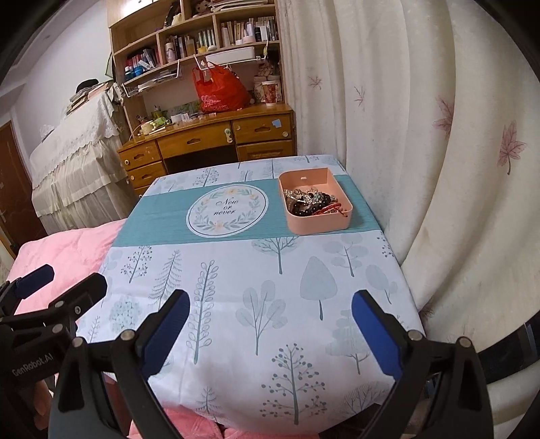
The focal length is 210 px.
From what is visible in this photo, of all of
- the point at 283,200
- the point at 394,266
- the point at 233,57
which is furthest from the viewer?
the point at 233,57

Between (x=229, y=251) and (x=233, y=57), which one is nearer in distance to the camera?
(x=229, y=251)

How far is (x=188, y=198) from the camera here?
1.799ft

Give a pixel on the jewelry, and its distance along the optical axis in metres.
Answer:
[312,203], 0.415 metres

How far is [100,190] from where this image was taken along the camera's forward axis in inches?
43.58

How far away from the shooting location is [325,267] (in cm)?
33.8

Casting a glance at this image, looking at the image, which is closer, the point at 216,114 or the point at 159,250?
the point at 159,250

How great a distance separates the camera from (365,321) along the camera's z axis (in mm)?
92

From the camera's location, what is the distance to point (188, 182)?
61.6 cm

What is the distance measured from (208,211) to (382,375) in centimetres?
48.4

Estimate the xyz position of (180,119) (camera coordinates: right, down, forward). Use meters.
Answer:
(-0.630, -0.791, 1.185)

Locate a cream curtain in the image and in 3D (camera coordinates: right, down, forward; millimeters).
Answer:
(422, 135), at (209, -134, 204)

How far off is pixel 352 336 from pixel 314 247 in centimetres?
17.7

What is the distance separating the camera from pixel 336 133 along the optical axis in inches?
24.45

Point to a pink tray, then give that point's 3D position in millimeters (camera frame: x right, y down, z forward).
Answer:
(317, 230), at (90, -4, 391)

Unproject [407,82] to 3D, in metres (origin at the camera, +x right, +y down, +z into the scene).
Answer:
(0.238, -0.261, 0.227)

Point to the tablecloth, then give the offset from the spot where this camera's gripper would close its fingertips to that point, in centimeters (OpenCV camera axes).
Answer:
(236, 304), offset (-5.5, 7.6, 17.6)

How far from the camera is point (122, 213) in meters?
1.265

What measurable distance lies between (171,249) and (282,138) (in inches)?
37.91

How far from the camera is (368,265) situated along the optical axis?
0.329 meters

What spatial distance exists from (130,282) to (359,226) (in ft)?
1.616
